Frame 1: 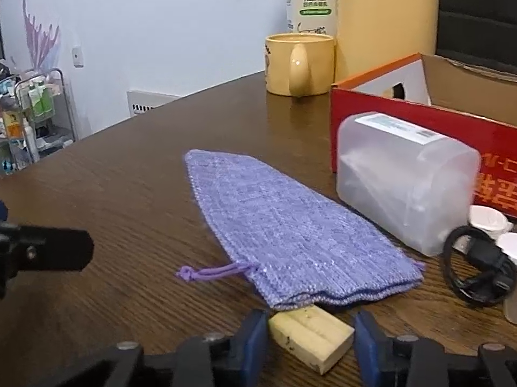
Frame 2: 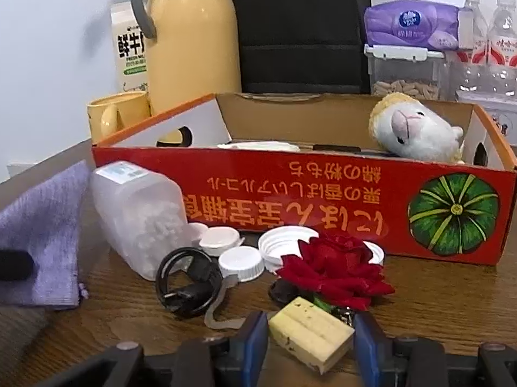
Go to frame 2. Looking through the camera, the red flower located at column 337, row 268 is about 203 mm away.
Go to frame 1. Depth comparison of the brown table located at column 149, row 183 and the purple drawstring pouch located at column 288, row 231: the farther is the brown table.
